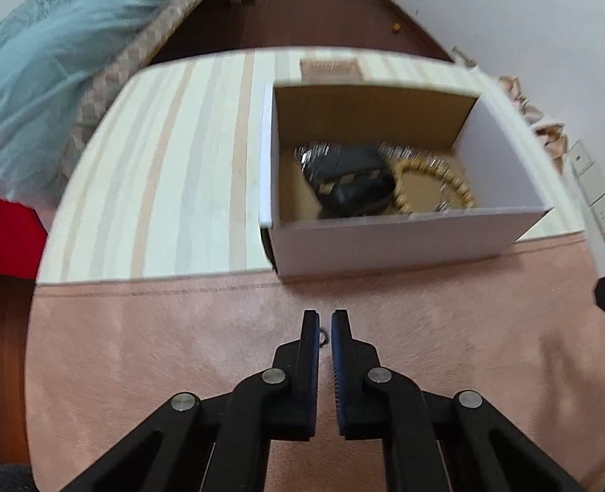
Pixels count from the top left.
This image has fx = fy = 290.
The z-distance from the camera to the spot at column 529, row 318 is 7 inches.
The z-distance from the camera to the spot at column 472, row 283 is 8 inches.
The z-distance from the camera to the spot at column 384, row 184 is 8 inches.
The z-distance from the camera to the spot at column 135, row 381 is 6 inches.
